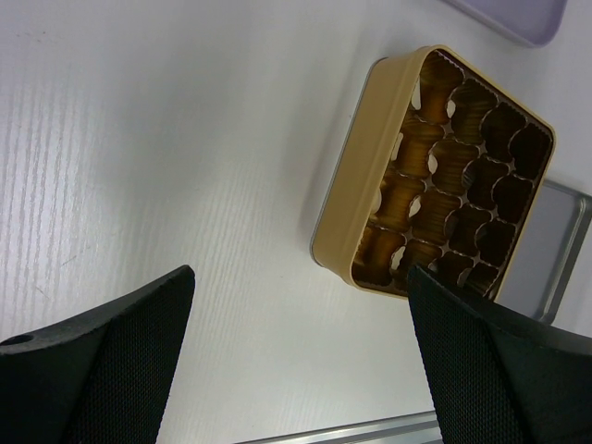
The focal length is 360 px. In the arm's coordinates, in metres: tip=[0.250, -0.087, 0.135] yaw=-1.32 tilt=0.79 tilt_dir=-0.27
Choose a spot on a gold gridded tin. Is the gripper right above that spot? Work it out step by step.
Gold gridded tin: pixel (438, 176)
Going straight down, the gripper lands at: (219, 216)
Gap right in the image ~ 0.183 m
Gap up in the image ~ 0.022 m
Image right, in the arm's axes = (cos(yaw), sin(yaw)) = (cos(-1.32), sin(-1.32)) = (0.248, -0.969)
Image up, in the arm's axes = (-sin(yaw), cos(yaw)) = (0.969, 0.248)
Move = gap right * image right + gap up * image up = 0.183 * (0.248, -0.969) + 0.022 * (0.969, 0.248) = (0.067, -0.172) m
Goal = tip + move = (0.250, -0.087) + (0.067, -0.172) = (0.317, -0.259) m
Length of the move = sqrt(0.067**2 + (-0.172)**2) = 0.185 m
Lined up (within 0.02 m)? 0.185 >= 0.02, so no
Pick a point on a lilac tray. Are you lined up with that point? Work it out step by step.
Lilac tray: pixel (529, 22)
Going straight down, the gripper lands at: (219, 216)
Gap right in the image ~ 0.311 m
Gap up in the image ~ 0.165 m
Image right, in the arm's axes = (cos(yaw), sin(yaw)) = (cos(-1.32), sin(-1.32)) = (0.248, -0.969)
Image up, in the arm's axes = (-sin(yaw), cos(yaw)) = (0.969, 0.248)
Move = gap right * image right + gap up * image up = 0.311 * (0.248, -0.969) + 0.165 * (0.969, 0.248) = (0.237, -0.260) m
Goal = tip + move = (0.250, -0.087) + (0.237, -0.260) = (0.487, -0.347) m
Length of the move = sqrt(0.237**2 + (-0.260)**2) = 0.352 m
Lined up (within 0.02 m)? 0.352 >= 0.02, so no
